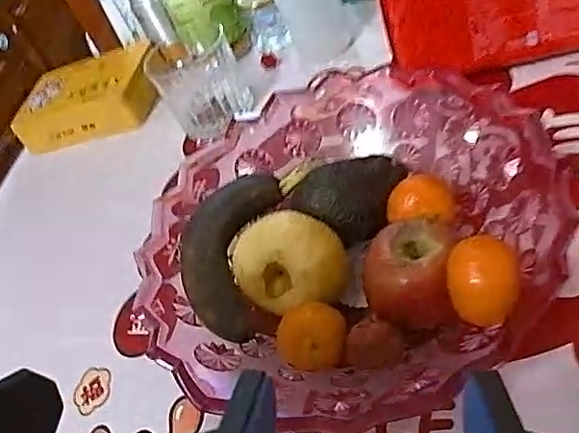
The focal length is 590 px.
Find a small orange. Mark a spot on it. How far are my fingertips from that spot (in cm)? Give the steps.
Where the fingertips would meet: at (373, 394), depth ≈ 12.9 cm
Small orange: at (481, 267), depth ≈ 28.0 cm
Forward = object depth - fingertip depth = 28.0 - 12.9 = 15.1 cm
Right of the fingertips ≈ 5.3 cm
Down from the fingertips ≈ -2.0 cm
Total distance = √(forward² + right² + down²) = √(15.1² + 5.3² + (-2.0)²) = 16.1 cm
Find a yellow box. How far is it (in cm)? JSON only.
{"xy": [96, 98], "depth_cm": 56.7}
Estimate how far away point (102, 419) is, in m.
0.38
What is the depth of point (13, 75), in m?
1.40
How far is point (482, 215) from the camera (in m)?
0.38
